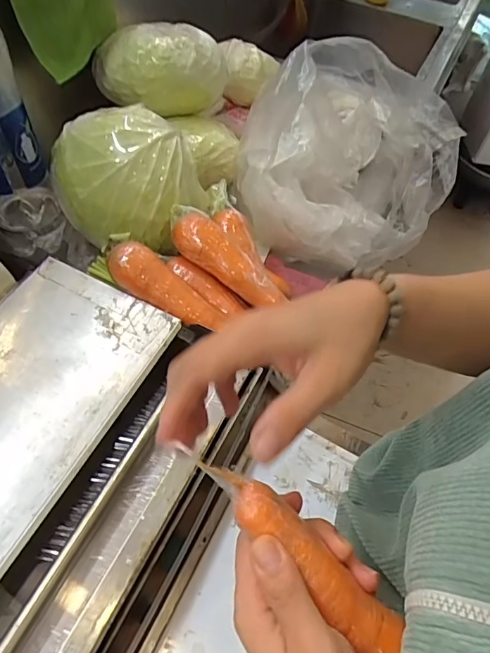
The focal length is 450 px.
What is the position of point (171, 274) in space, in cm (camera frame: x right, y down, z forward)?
(-7.8, -5.5, 47.7)

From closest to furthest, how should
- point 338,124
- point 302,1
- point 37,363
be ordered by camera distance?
point 37,363 < point 338,124 < point 302,1

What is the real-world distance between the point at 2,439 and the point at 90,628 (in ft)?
0.541

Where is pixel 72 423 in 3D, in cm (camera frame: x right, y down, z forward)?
(-15.1, 8.5, 39.3)

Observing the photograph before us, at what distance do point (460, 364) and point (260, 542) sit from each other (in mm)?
204

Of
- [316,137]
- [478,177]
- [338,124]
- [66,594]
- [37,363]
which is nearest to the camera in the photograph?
[66,594]

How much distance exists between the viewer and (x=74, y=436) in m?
0.388

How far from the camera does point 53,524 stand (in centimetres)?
35.3

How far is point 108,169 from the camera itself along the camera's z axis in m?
0.505

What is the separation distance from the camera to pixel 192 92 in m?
0.655

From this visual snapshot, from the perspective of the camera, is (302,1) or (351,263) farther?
(302,1)

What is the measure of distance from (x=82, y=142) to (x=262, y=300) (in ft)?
0.893

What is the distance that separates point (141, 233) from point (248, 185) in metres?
0.161

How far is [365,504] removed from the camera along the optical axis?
0.365 metres

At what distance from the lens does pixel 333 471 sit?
43.4 cm

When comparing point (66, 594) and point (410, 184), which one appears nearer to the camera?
point (66, 594)

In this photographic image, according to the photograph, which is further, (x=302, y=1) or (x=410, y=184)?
(x=302, y=1)

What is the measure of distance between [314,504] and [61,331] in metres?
0.295

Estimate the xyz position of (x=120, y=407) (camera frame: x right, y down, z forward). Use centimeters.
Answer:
(-11.4, 7.4, 41.0)

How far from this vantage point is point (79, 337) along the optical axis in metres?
0.443

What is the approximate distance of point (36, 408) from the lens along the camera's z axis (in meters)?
0.397

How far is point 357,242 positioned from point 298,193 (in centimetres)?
10.9

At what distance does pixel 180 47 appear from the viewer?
1.983 ft
